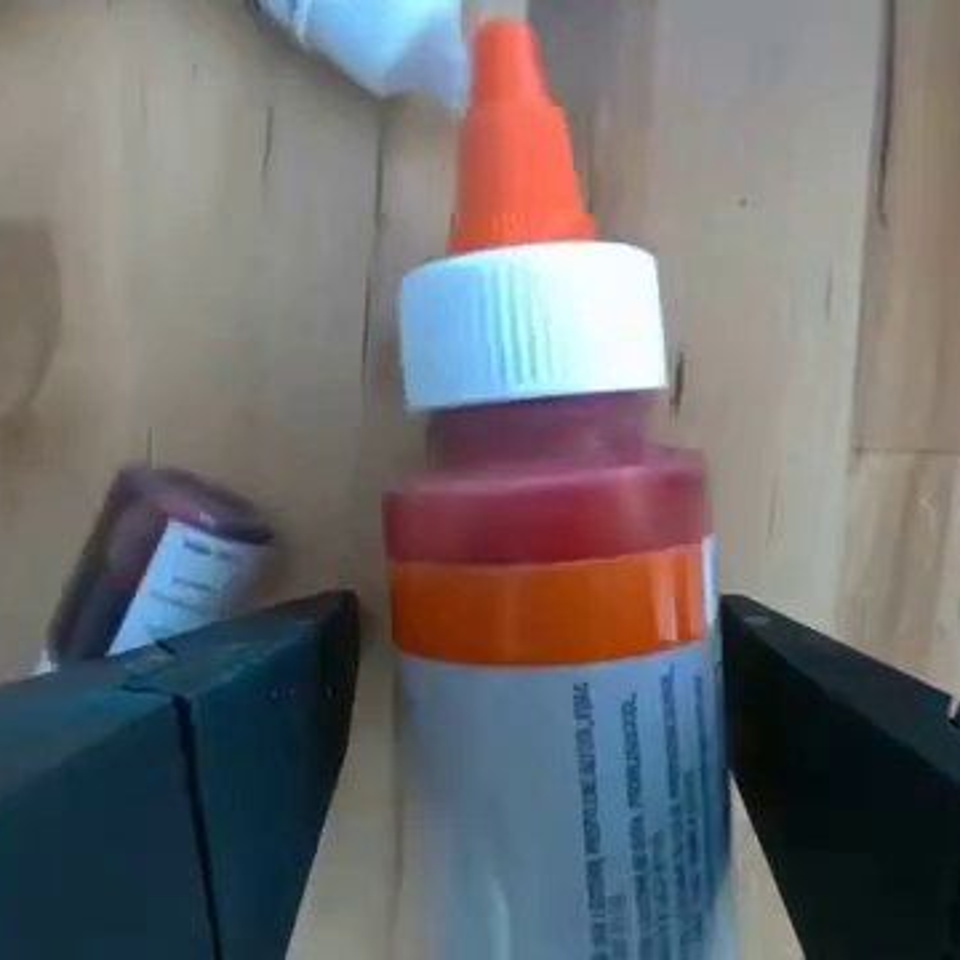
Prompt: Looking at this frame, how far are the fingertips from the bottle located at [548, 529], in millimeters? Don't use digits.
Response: thirty-three millimetres

